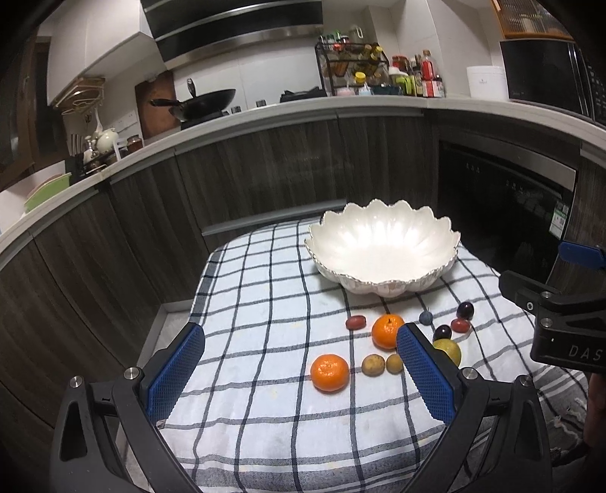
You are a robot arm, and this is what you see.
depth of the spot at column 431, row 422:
7 inches.
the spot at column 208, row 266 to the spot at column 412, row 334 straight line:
19 inches.
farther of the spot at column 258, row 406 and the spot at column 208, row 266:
The spot at column 208, row 266.
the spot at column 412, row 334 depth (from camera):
4 inches.
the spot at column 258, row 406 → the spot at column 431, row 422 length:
8 inches.
